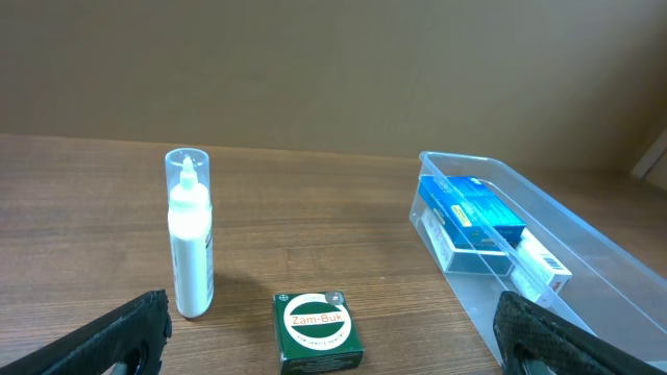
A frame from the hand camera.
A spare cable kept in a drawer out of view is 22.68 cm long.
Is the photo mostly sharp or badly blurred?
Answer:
Mostly sharp
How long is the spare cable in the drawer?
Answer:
22.68 cm
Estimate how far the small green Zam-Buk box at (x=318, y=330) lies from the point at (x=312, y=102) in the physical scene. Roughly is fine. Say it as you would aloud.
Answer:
Forty-one centimetres.
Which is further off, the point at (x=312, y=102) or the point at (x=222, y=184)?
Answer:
The point at (x=312, y=102).
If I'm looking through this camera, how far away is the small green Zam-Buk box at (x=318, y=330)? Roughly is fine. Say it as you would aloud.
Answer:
Twenty-seven centimetres.
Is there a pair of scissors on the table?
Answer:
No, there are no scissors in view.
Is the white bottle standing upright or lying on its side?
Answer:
Standing upright
